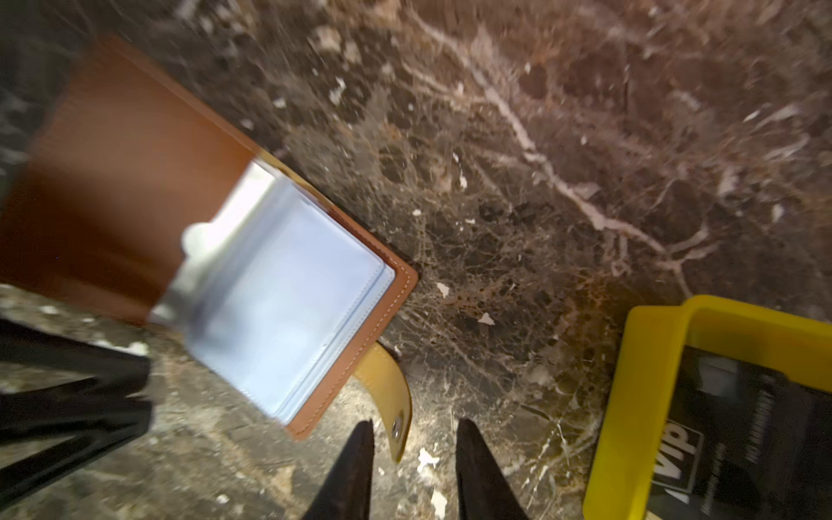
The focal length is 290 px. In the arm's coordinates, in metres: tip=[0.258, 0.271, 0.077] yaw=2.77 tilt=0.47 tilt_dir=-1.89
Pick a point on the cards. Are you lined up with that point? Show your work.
Cards: pixel (742, 441)
Going straight down, the gripper lands at: (412, 368)
Offset right in the image ~ 0.136 m
Offset up in the image ~ -0.015 m
Image right, in the arm's axes = (cos(yaw), sin(yaw)) = (cos(2.77), sin(2.77)) = (-0.932, 0.363)
Image up, in the arm's axes = (-sin(yaw), cos(yaw)) = (-0.363, -0.932)
Move = offset right * image right + offset up * image up = 0.136 * (-0.932, 0.363) + (-0.015) * (-0.363, -0.932) = (-0.121, 0.063) m
Target = tip + move = (0.258, 0.271) + (-0.121, 0.063) = (0.137, 0.334) m
Length of the move = sqrt((-0.121)**2 + 0.063**2) = 0.136 m
Lined up (within 0.02 m)? 0.136 >= 0.02, so no
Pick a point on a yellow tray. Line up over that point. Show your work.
Yellow tray: pixel (631, 405)
Going straight down, the gripper lands at: (412, 368)
Offset right in the image ~ 0.102 m
Offset up in the image ~ -0.009 m
Image right, in the arm's axes = (cos(yaw), sin(yaw)) = (cos(2.77), sin(2.77)) = (-0.932, 0.363)
Image up, in the arm's axes = (-sin(yaw), cos(yaw)) = (-0.363, -0.932)
Move = offset right * image right + offset up * image up = 0.102 * (-0.932, 0.363) + (-0.009) * (-0.363, -0.932) = (-0.092, 0.045) m
Target = tip + move = (0.258, 0.271) + (-0.092, 0.045) = (0.166, 0.316) m
Length of the move = sqrt((-0.092)**2 + 0.045**2) = 0.102 m
Lined up before moving (within 0.02 m)? 0.102 >= 0.02, so no
